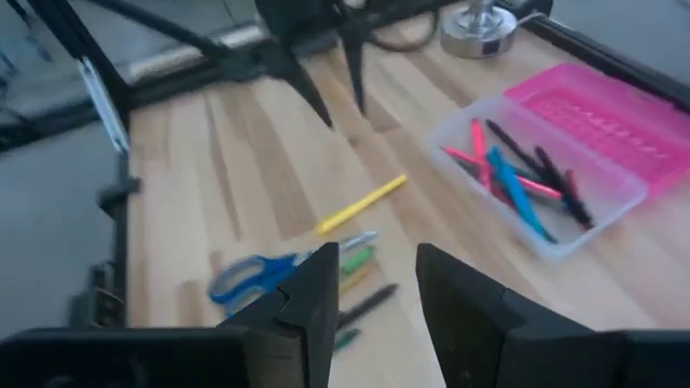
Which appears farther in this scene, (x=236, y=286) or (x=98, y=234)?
(x=98, y=234)

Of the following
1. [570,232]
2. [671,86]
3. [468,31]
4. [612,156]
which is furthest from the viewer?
[468,31]

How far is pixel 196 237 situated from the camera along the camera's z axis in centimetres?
44.1

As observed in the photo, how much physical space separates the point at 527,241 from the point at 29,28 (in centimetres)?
467.3

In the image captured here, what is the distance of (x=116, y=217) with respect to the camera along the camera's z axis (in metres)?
0.48

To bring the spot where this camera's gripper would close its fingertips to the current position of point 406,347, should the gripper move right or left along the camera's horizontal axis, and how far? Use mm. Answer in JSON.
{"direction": "right", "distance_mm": 46}

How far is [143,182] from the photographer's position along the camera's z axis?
0.52 metres

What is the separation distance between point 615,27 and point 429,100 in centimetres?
237.9

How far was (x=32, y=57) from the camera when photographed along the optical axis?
2943 millimetres

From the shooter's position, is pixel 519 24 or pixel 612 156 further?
pixel 519 24

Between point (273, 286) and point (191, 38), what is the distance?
19.34 inches

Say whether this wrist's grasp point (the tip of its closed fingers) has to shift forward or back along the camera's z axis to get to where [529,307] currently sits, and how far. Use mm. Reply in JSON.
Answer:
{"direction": "back", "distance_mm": 43}

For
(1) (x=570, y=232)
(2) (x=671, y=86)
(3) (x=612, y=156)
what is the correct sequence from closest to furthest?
(1) (x=570, y=232), (3) (x=612, y=156), (2) (x=671, y=86)

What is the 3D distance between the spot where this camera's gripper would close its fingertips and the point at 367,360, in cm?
25.4

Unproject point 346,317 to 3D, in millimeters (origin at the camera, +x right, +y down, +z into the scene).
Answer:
(0, 120, 350)

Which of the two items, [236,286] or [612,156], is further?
[612,156]

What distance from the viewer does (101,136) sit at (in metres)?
0.61

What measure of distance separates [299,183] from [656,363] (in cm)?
45.0

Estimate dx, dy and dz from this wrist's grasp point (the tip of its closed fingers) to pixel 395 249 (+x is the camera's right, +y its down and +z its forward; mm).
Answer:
(44, 40, 284)

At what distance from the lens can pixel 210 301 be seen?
38.1 cm

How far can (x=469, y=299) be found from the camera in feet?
0.23

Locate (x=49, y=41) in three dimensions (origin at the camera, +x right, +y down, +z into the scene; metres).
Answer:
(-2.657, -1.390, 3.108)

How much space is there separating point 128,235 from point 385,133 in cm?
37.6

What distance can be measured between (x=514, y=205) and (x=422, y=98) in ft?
0.78

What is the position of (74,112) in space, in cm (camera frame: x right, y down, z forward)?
(-49.6, -15.4, 63.5)

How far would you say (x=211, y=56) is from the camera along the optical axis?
690mm

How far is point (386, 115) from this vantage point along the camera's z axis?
53.8 centimetres
